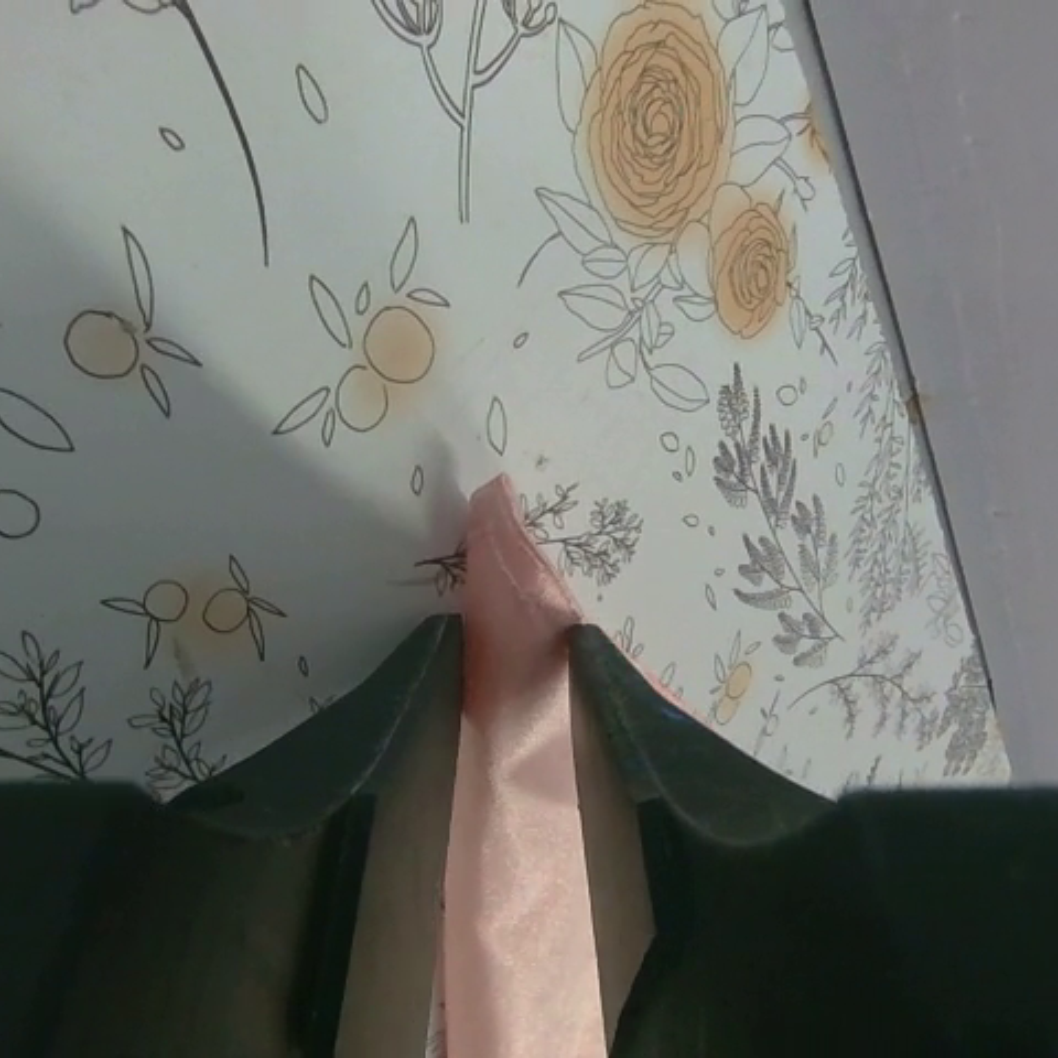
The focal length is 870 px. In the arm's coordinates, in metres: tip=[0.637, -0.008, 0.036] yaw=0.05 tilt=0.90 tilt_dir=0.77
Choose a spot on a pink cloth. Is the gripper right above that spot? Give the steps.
Pink cloth: at (521, 946)
Going straight down, the gripper lands at: (506, 638)
Offset right in the picture ~ 0.003 m
Offset up in the picture ~ -0.069 m
Picture right, in the arm's axes = (cos(yaw), sin(yaw)) = (cos(0.05), sin(0.05)) = (0.999, 0.050)
Picture up, in the arm's axes = (-sin(yaw), cos(yaw)) = (-0.050, 0.999)
Move = offset right * picture right + offset up * picture up = 0.003 * (0.999, 0.050) + (-0.069) * (-0.050, 0.999) = (0.006, -0.069) m
Goal = tip + move = (0.637, -0.008) + (0.006, -0.069) = (0.643, -0.077) m
Distance to move = sqrt(0.006**2 + (-0.069)**2) = 0.069 m
Lined up (within 0.02 m)? 0.069 >= 0.02, so no
